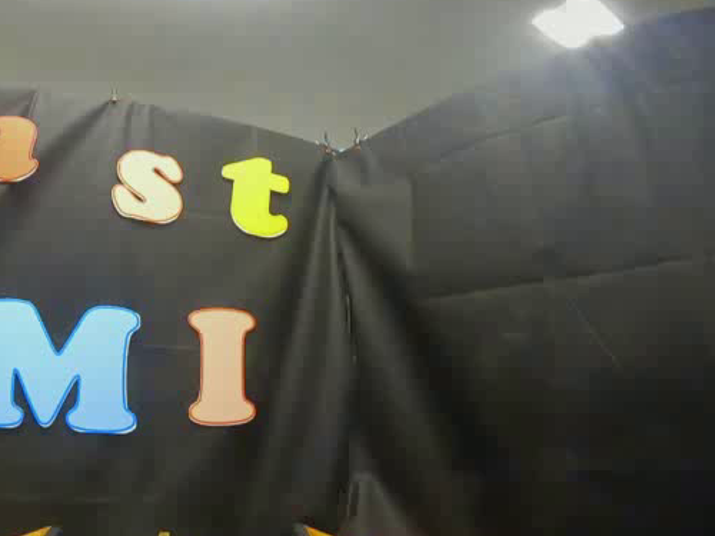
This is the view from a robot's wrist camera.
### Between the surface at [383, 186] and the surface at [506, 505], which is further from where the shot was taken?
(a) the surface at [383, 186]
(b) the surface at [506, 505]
a

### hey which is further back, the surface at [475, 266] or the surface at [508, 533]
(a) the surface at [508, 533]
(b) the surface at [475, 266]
b

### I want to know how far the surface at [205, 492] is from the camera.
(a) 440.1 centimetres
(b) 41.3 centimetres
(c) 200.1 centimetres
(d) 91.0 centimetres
d

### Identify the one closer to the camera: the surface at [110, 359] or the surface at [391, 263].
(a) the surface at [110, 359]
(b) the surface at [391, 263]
a

